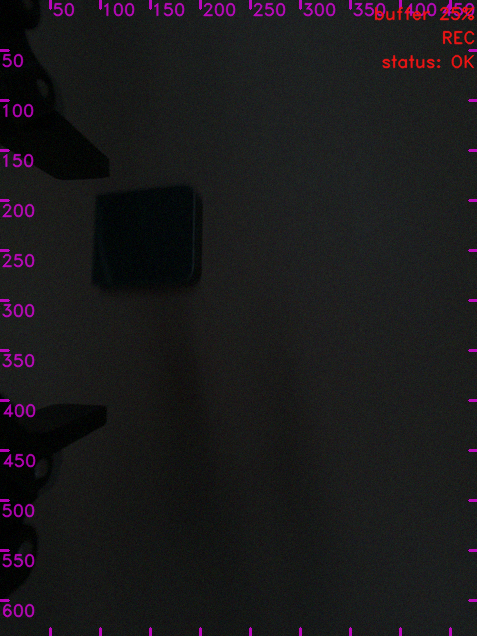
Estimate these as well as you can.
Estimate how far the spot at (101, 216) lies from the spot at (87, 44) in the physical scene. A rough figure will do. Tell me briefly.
The distance is about 6 in.
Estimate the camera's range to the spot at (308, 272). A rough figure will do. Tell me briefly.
I'd say 10 in.
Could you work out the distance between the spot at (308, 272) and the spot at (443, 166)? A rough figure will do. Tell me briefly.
Estimated: 4 in.
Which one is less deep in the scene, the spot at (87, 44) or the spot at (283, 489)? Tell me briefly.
the spot at (283, 489)
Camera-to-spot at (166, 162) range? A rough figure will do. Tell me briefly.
Its depth is about 12 in.
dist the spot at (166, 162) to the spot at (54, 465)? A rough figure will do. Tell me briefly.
10 in
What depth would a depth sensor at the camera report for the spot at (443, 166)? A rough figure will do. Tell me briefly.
10 in from the camera.
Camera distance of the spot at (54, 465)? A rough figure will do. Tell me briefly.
12 in.
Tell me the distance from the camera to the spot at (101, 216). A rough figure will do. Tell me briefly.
Maybe 11 in.
